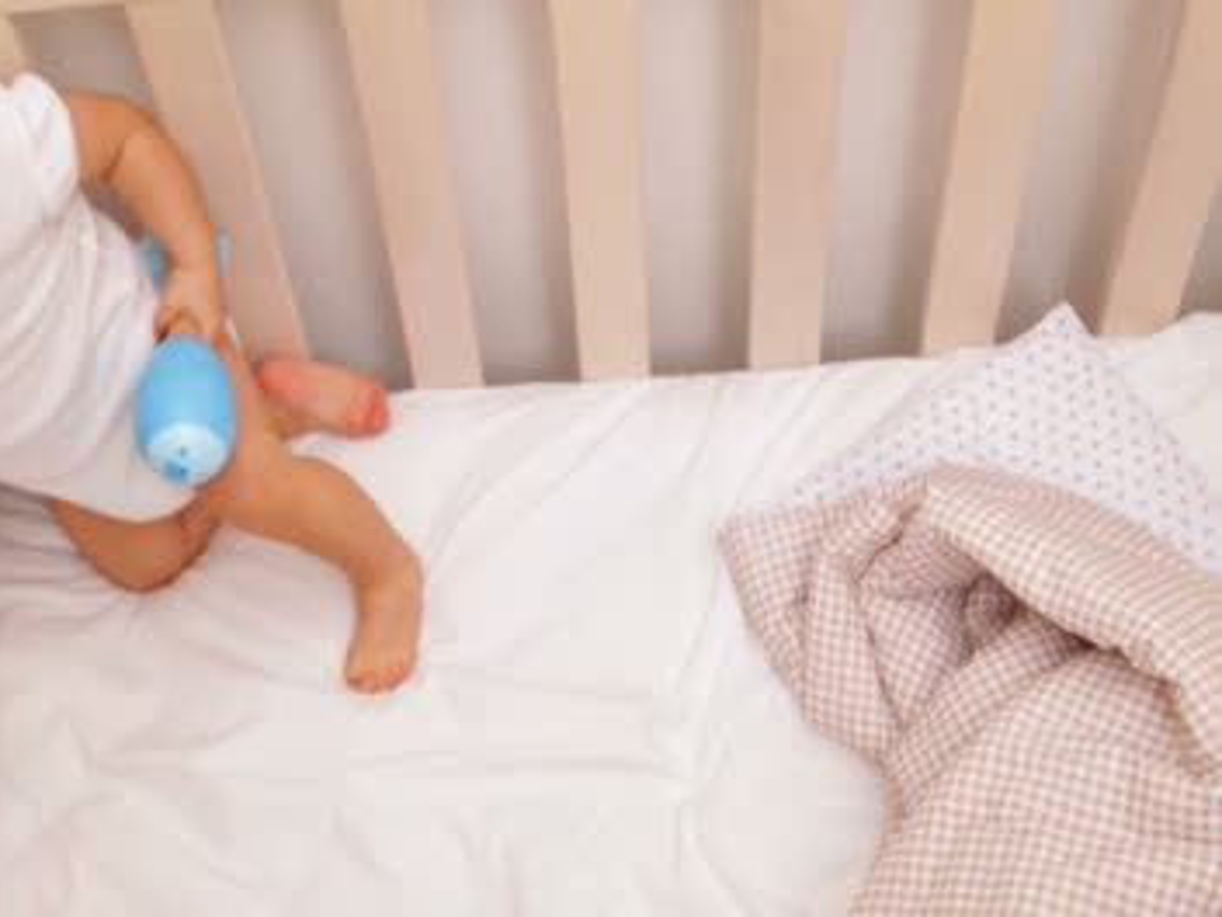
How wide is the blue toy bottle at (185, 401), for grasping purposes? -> The width of the blue toy bottle at (185, 401) is 6 centimetres.
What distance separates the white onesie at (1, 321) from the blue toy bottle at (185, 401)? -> In the real scene, the white onesie at (1, 321) and the blue toy bottle at (185, 401) are separated by 12 centimetres, point to point.
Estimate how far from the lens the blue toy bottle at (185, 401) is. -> Measured from the camera, the blue toy bottle at (185, 401) is 162 centimetres away.
